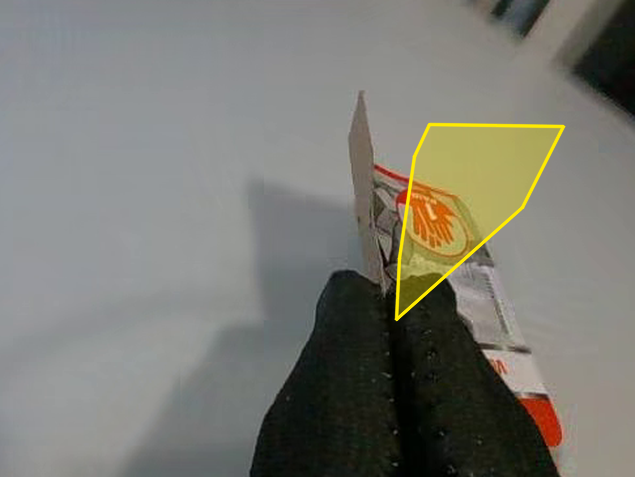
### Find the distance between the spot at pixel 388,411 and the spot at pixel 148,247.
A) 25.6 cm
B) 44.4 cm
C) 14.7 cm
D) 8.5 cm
D

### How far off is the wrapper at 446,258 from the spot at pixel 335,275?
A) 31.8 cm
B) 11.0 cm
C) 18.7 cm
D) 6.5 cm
D

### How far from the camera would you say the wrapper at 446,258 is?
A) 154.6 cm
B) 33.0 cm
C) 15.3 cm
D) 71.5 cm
C

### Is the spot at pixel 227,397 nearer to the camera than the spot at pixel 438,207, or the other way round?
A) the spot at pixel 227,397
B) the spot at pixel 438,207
A

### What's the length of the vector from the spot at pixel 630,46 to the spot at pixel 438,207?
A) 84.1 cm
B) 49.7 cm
A

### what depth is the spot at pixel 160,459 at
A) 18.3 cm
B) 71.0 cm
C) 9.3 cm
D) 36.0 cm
C

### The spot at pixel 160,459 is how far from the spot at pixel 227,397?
1.7 cm

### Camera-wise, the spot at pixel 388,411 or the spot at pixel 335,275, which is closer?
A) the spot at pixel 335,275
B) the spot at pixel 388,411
B

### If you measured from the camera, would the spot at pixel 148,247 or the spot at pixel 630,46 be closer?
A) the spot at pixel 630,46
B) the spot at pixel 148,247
B

